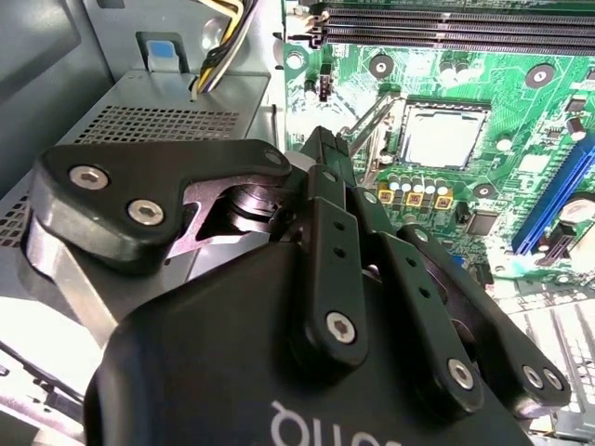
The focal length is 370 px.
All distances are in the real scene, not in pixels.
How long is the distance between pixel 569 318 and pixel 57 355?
324mm

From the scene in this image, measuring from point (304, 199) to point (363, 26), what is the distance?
0.100m

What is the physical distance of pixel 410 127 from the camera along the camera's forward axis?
0.202 m

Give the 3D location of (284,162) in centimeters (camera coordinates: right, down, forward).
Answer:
(-0.4, -2.0, 12.5)

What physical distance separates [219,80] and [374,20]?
8.7cm

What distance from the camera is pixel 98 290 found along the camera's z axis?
7.0 centimetres

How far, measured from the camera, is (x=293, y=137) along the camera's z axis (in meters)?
0.224

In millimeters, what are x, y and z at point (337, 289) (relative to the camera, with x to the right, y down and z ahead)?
(9, 14, 78)

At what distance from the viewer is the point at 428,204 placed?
246mm

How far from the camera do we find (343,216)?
0.106m

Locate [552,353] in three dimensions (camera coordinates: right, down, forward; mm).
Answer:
(179, 92, 254)

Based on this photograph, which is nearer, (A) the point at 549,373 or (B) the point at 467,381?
(B) the point at 467,381

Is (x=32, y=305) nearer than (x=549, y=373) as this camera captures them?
No

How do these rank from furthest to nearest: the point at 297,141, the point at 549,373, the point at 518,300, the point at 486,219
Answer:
1. the point at 518,300
2. the point at 486,219
3. the point at 297,141
4. the point at 549,373

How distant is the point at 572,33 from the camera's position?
0.155 metres

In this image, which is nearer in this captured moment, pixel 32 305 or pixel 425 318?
pixel 425 318

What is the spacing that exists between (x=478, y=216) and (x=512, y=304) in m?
0.083

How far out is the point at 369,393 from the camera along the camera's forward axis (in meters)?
0.069

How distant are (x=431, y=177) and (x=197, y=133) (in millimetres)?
144

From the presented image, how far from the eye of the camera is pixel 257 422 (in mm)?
56

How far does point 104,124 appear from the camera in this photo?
0.585 ft

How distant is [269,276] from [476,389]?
0.047 m

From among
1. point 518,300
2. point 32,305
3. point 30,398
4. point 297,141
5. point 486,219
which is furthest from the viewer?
point 518,300
